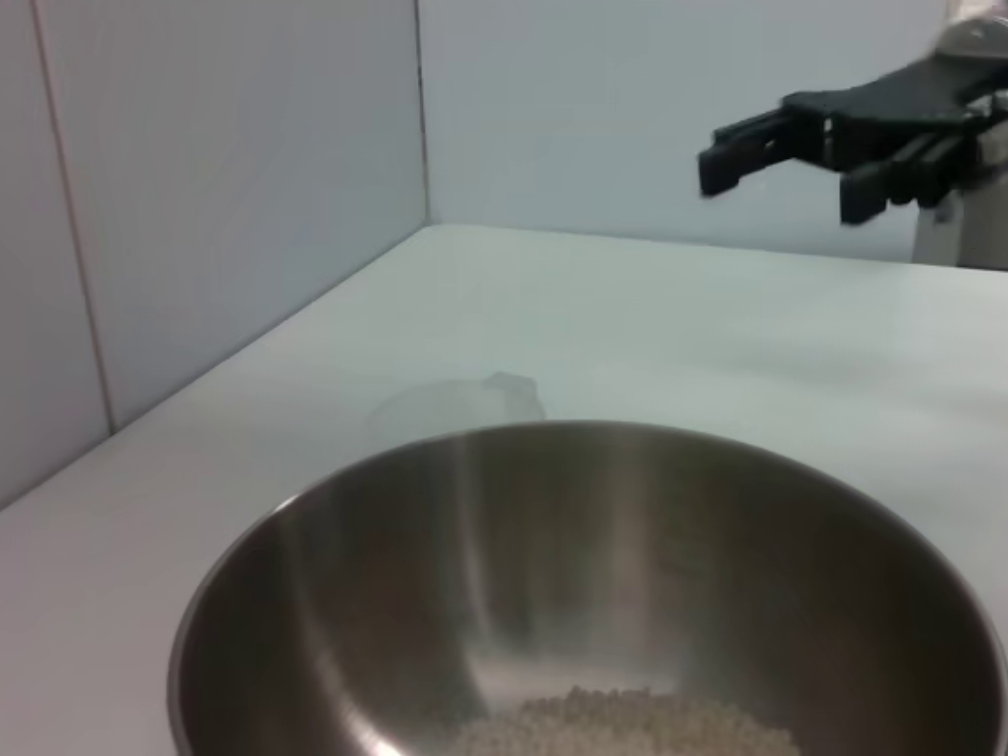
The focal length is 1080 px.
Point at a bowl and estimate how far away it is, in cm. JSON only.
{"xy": [461, 578], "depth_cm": 38.9}
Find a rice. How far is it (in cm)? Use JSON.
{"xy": [583, 721], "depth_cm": 37.5}
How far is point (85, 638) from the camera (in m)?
0.427
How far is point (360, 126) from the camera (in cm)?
77.9
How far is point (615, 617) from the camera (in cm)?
39.8
